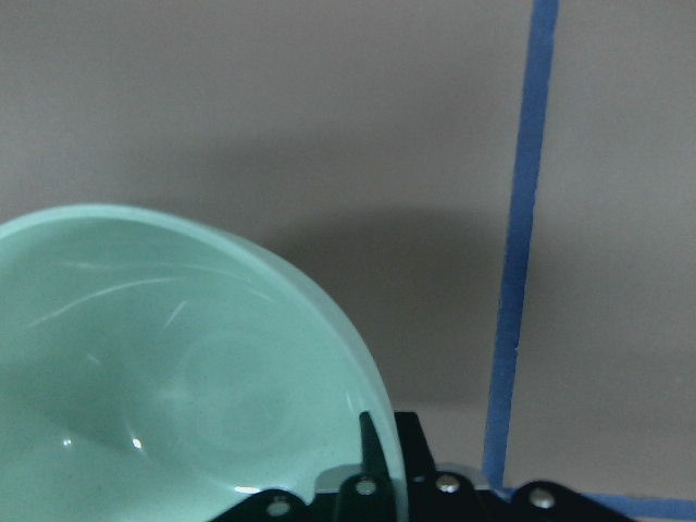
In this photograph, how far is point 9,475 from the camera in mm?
174

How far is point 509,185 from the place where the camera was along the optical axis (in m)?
0.20

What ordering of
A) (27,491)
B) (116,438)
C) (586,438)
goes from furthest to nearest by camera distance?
1. (586,438)
2. (116,438)
3. (27,491)

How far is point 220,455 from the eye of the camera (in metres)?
0.20

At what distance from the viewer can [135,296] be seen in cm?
19.0

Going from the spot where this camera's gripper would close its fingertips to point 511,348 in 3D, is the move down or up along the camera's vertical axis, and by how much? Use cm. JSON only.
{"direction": "up", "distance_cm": 2.1}

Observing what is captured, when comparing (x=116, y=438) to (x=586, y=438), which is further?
(x=586, y=438)

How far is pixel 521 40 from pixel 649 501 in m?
0.20

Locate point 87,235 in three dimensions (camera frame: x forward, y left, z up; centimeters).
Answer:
(17.2, 9.0, 0.9)

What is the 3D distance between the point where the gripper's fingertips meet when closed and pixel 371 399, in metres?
0.03

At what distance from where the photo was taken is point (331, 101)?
0.20 meters

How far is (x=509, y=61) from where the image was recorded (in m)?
0.20

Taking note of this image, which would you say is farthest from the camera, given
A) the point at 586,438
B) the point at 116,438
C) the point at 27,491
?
the point at 586,438

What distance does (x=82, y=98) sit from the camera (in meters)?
0.20

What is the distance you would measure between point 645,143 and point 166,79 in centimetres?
19.1

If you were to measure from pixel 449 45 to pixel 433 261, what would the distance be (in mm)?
85

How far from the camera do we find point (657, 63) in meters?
0.19

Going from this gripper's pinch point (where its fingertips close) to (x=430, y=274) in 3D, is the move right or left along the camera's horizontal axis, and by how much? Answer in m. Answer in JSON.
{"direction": "right", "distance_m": 0.021}

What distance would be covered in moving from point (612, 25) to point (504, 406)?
0.16 meters

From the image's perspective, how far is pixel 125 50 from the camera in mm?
201

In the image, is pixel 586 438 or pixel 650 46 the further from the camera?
pixel 586 438

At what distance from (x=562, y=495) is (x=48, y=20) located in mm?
240

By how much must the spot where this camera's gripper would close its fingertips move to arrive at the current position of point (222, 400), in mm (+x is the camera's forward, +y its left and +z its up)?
(41, 64, 2)

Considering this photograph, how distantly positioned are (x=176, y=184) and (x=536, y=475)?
0.653ft

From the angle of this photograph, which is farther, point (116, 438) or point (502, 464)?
point (502, 464)

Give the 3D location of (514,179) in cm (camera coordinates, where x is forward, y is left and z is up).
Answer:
(20.2, -6.6, 3.3)

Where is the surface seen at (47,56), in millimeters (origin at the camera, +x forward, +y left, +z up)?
(203, 123, 84)
